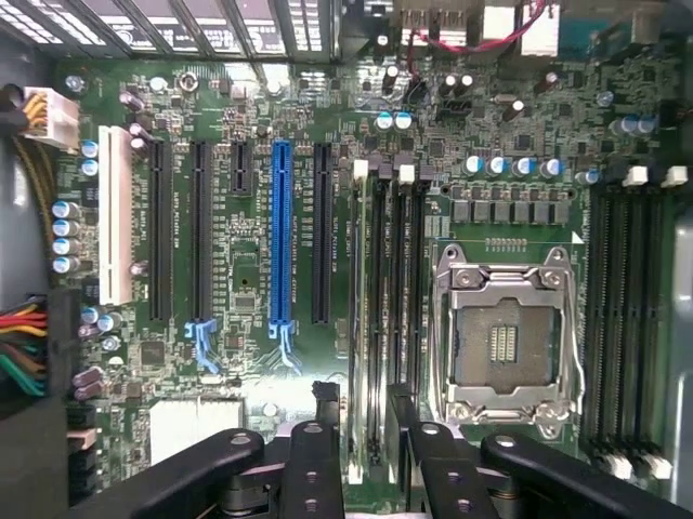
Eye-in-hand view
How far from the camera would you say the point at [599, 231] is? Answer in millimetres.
221 mm.
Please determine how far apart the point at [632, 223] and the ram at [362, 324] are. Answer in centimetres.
15.1 cm.
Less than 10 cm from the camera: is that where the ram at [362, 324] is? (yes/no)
No.
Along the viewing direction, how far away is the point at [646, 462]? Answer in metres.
0.215 m.
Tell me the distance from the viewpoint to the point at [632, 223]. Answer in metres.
0.220 m.
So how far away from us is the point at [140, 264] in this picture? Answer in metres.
0.212 m.
